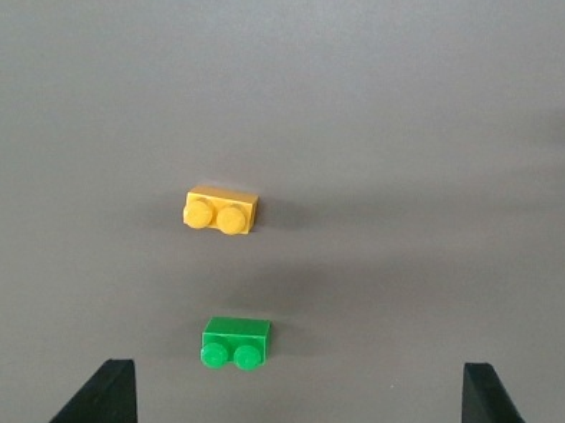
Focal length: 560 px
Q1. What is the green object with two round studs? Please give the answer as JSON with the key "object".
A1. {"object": "toy building brick"}

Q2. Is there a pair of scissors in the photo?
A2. No, there is not.

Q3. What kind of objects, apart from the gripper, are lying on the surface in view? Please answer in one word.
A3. Bricks

Q4. How far would the fingers have to move in a straight line to touch the green two-stud brick located at (237, 341)? [meters] Digits only.
A4. 0.407

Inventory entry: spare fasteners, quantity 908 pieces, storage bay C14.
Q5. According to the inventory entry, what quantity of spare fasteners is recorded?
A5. The recorded quantity of spare fasteners is 908 pieces.

Q6. What distance along the pointing axis separates the jaws from the yellow block located at (221, 211)? [meters] Digits only.
A6. 0.351

